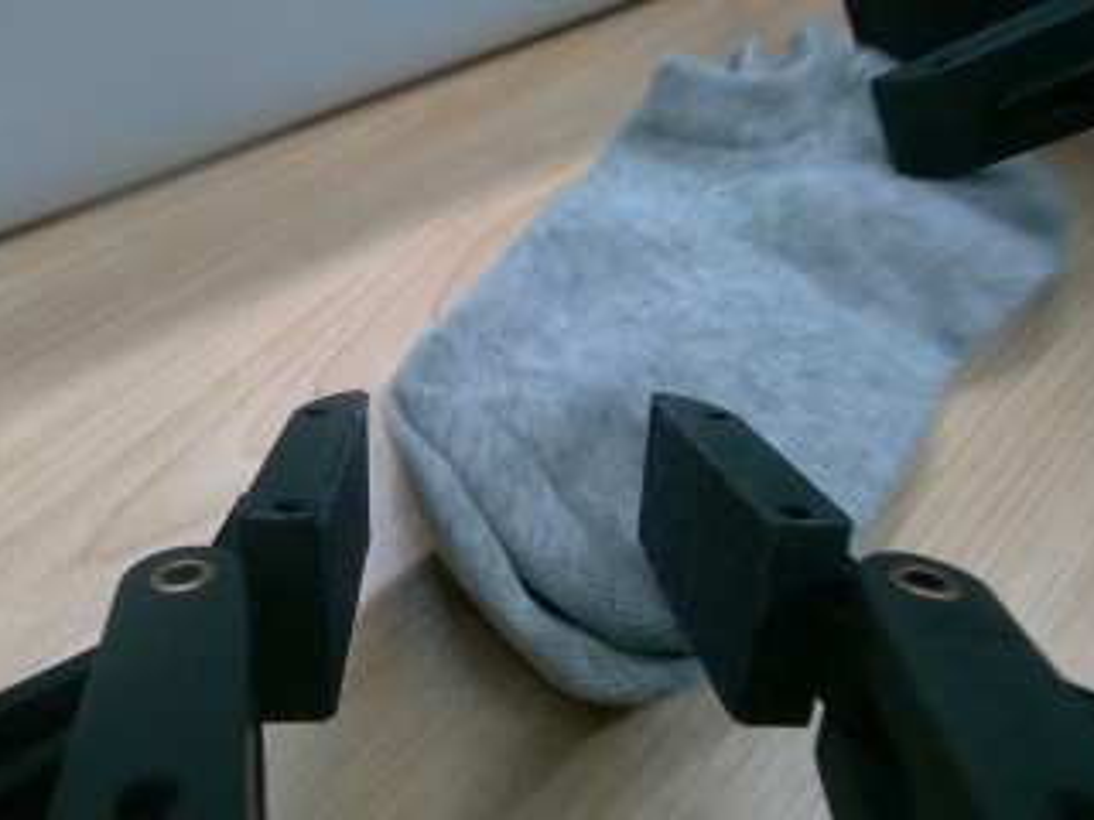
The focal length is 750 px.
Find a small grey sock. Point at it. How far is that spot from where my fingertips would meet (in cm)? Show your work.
Where the fingertips would meet: pixel (501, 459), depth ~ 11.4 cm
Small grey sock: pixel (770, 281), depth ~ 13.4 cm
Ahead = object depth - fingertip depth = 13.4 - 11.4 = 2.0 cm
Right of the fingertips ~ 5.1 cm
Down from the fingertips ~ -3.1 cm
Total distance = sqrt(ahead**2 + right**2 + down**2) = sqrt(2.0**2 + 5.1**2 + (-3.1)**2) = 6.3 cm
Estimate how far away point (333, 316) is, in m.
0.150
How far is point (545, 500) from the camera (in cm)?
10.0
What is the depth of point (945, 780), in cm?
4.9
